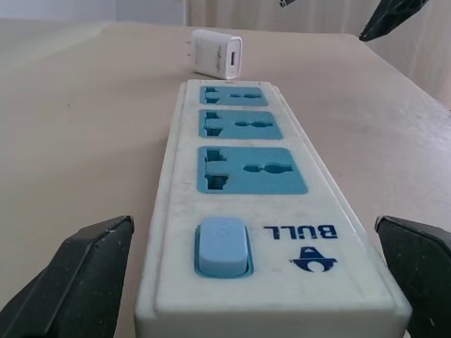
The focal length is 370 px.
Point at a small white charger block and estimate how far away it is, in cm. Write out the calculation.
Pixel: (218, 54)
Opposite edges: (192, 50), (241, 58)
Apparent size = √((241 - 192)² + (58 - 50)²) = 50 px
Actual size ≈ 4.7 cm
Distance = focal length × actual size / apparent size = 370 × 4.7 / 50 = 34.8 cm
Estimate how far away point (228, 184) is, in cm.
11.3
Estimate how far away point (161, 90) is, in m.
0.307
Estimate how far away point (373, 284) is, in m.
0.077
